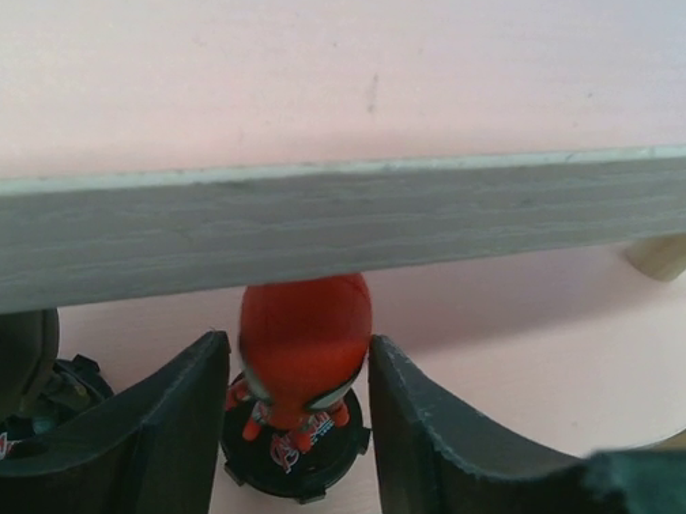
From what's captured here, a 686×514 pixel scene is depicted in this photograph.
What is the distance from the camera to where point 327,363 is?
122mm

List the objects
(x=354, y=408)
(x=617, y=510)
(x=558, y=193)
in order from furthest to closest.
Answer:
(x=354, y=408), (x=558, y=193), (x=617, y=510)

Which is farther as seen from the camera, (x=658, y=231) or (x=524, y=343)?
(x=524, y=343)

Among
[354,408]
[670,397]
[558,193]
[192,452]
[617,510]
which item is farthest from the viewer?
[670,397]

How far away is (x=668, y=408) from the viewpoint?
9.35 inches

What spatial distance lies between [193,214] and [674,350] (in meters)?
0.281

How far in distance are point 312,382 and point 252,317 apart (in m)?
0.021

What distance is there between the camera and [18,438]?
17.2 centimetres

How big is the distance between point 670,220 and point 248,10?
0.057 meters

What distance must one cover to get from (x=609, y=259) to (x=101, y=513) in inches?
11.51

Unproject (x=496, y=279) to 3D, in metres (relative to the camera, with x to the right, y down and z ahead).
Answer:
(0.077, 0.011, 0.268)

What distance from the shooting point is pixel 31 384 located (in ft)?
0.423

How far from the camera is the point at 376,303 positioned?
0.800ft

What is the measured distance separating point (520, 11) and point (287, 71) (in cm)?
3.8

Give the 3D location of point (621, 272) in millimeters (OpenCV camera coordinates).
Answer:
(150, 8, 289)

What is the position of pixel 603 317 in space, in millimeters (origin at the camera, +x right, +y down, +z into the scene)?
(129, 30, 265)

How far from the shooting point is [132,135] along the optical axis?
0.140 feet

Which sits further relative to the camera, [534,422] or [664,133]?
[534,422]

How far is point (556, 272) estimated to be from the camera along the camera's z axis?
0.916 ft

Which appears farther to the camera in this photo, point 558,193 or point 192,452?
point 192,452

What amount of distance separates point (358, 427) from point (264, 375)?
87 millimetres

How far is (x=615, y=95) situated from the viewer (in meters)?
0.063

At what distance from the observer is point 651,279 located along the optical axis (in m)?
0.290
